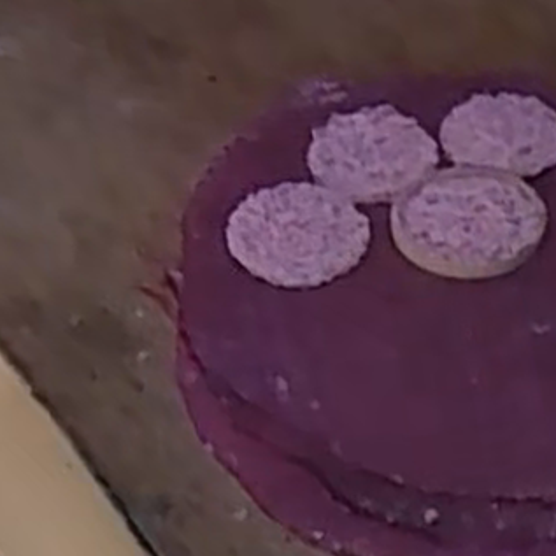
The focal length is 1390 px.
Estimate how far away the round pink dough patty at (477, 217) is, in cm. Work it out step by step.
Edge pixels: (390, 223), (547, 223)
Real size ~ 9.0 cm
Size in the image = 547 - 390 = 157 px
Depth = focal length * real size / size in the image = 1390 * 9.0 / 157 = 79.7 cm
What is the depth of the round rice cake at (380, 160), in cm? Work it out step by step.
Edge pixels: (306, 154), (439, 154)
Real size ~ 8.0 cm
Size in the image = 439 - 306 = 133 px
Depth = focal length * real size / size in the image = 1390 * 8.0 / 133 = 83.6 cm
